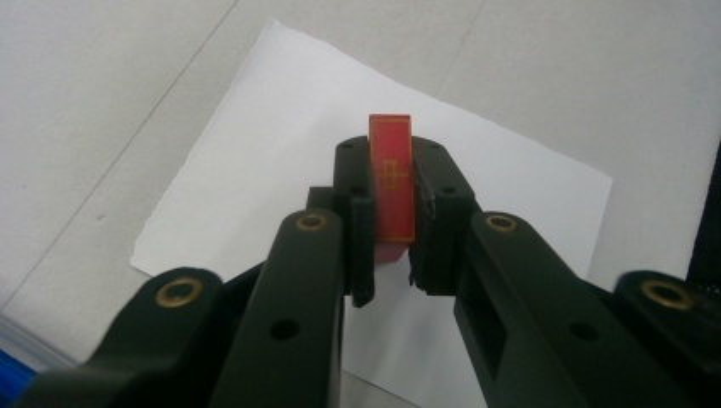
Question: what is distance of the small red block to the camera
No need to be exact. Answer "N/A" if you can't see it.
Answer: 104 millimetres

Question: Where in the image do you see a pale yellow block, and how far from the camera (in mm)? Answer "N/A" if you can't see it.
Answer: N/A

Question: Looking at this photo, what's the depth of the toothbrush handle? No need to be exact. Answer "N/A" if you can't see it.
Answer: N/A

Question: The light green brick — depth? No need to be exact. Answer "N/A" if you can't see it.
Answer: N/A

